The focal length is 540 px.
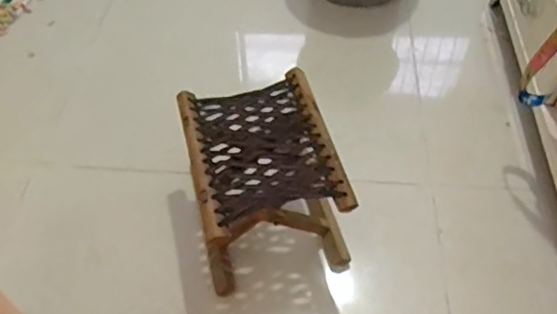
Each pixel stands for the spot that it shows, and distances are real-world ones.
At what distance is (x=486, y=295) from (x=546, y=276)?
0.120m

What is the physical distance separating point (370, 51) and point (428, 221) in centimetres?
61.1

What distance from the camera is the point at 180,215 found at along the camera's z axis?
104.0 cm

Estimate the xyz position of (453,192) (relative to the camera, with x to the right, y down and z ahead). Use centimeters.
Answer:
(35.4, 7.1, 111.3)

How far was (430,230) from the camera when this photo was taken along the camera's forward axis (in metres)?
1.047

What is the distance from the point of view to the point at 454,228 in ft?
3.460

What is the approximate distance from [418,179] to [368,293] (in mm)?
301

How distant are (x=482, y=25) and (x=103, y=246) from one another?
3.591 ft

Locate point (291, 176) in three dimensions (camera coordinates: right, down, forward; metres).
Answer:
(0.021, 0.031, 0.878)

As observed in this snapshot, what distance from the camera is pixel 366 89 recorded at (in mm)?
1540

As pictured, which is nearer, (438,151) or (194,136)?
(194,136)

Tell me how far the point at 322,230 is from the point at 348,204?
0.180 m

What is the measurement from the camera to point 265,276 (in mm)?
958

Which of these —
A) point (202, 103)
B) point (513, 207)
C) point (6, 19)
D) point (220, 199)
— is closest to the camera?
point (220, 199)

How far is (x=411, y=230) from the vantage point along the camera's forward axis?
1040 mm

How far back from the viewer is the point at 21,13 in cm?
147.3

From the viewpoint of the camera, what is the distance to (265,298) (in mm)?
939

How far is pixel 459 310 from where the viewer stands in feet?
3.097

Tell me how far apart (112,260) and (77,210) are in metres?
0.113

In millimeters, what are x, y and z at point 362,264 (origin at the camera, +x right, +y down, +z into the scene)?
(150, 193, 983)

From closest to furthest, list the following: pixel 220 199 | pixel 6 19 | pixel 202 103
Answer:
pixel 220 199
pixel 202 103
pixel 6 19

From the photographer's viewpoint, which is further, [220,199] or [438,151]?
[438,151]
